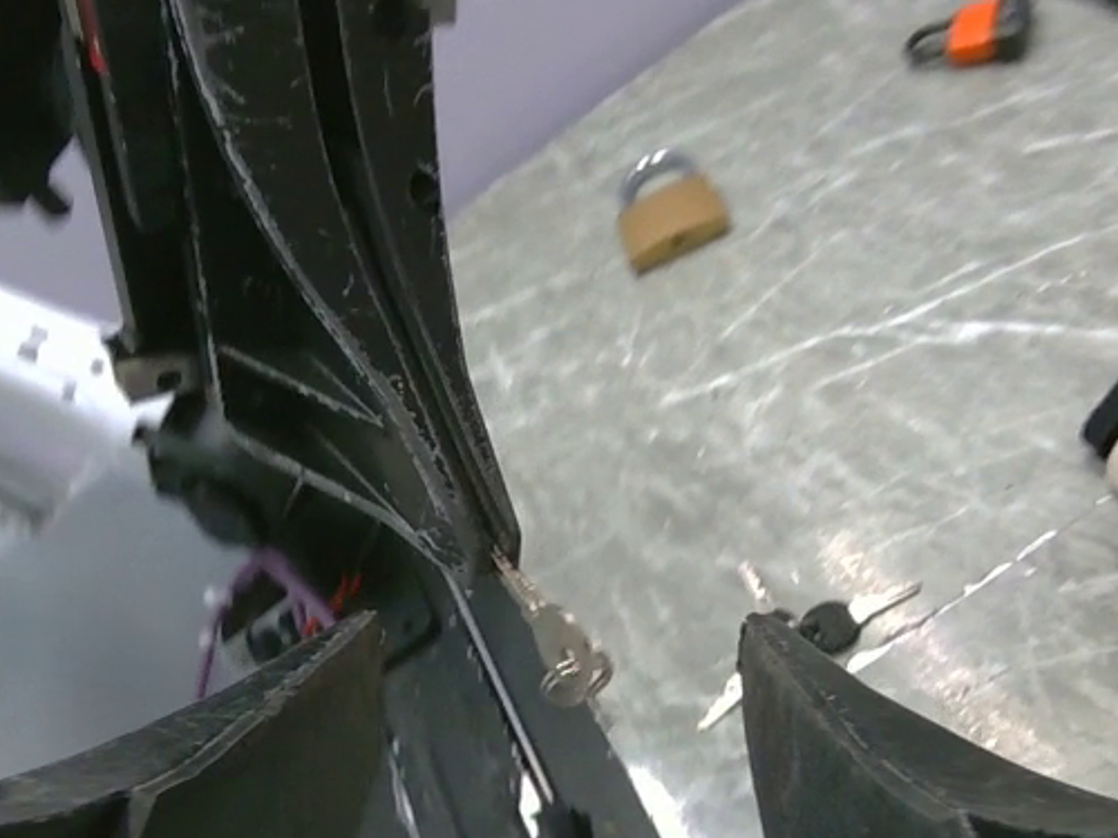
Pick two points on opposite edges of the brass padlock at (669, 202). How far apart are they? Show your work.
True span ≈ 6.4 cm
Edge pixels: (620, 227), (710, 182)
Apparent span = √((710 − 620)² + (227 − 182)²) = 101 px
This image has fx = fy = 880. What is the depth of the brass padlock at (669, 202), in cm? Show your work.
Distance from the camera = focal length × true span ÷ apparent span = 880 × 6.4 ÷ 101 = 55.8 cm
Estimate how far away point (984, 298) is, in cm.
44.7
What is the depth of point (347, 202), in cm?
17.7
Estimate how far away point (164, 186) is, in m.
0.17
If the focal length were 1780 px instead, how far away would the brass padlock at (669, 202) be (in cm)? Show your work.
Distance from the camera = focal length × true span ÷ apparent span = 1780 × 6.4 ÷ 101 = 112.8 cm
